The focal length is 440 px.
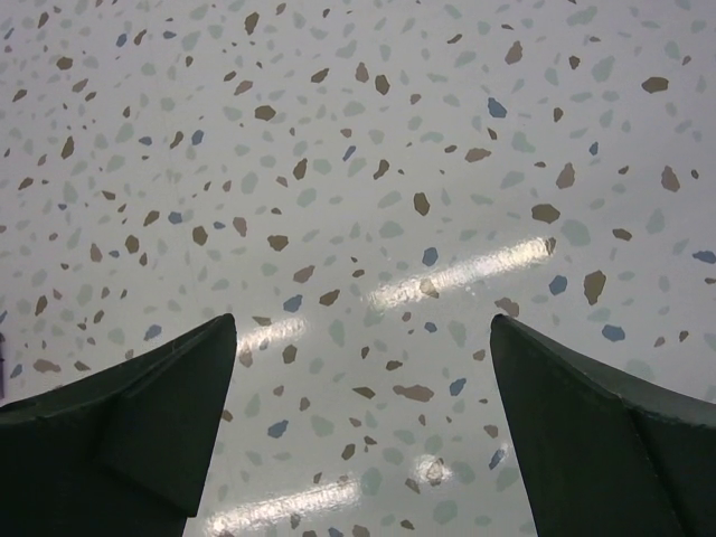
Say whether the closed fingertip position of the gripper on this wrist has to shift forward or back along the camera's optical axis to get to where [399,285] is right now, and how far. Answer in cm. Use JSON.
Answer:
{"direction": "forward", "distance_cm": 20.9}

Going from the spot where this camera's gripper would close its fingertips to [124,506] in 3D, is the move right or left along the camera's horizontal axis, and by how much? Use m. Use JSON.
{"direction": "left", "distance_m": 0.044}

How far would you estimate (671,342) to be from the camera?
31.2 centimetres

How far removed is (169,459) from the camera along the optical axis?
10.0 centimetres

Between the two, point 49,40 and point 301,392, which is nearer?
point 301,392

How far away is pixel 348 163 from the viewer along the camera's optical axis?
0.39 m

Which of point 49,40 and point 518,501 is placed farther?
point 49,40

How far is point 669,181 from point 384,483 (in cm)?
31.6

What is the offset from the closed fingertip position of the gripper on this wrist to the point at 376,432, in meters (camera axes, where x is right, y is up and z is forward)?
(0.009, -0.104, 0.191)

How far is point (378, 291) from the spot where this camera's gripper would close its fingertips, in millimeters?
211

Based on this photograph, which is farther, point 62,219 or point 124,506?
point 62,219

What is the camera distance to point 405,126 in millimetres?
382

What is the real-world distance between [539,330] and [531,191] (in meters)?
0.11

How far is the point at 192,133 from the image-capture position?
423 millimetres

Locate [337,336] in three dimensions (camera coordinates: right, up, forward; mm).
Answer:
(-24, -50, 360)

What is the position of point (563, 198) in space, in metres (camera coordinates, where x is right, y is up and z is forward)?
(0.155, 0.061, 0.345)

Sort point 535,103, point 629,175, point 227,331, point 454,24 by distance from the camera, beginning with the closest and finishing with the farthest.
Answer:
point 227,331, point 629,175, point 535,103, point 454,24

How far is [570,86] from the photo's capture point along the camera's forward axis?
36.0cm

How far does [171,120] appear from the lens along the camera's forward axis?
1.414 feet

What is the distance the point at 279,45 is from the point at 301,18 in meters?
0.03

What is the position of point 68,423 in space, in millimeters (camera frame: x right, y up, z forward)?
(-46, -23, 67)

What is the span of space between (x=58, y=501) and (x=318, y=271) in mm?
310

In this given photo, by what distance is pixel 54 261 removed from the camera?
0.43 m

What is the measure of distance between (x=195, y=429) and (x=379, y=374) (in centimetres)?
24.3

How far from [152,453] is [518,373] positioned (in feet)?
0.31

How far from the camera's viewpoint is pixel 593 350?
321mm

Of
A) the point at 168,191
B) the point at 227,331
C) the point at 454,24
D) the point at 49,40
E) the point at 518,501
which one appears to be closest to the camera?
the point at 227,331
